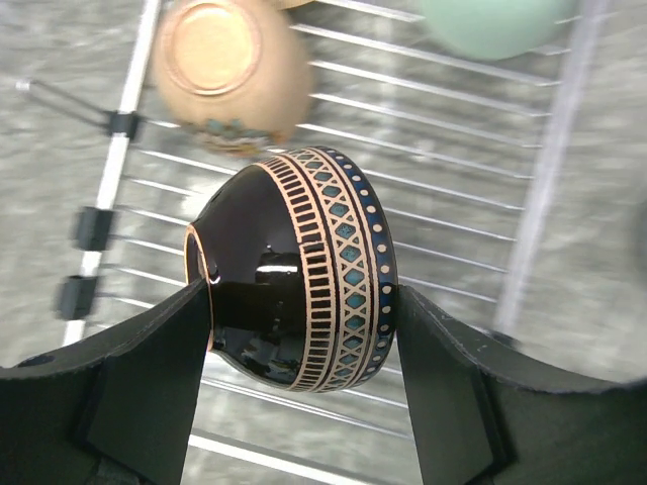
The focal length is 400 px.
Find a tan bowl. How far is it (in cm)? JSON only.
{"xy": [233, 71], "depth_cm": 23.9}
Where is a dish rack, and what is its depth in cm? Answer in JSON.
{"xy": [459, 140], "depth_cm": 33.5}
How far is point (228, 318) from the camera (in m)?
0.143
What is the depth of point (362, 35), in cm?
33.6
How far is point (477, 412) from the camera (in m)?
0.070
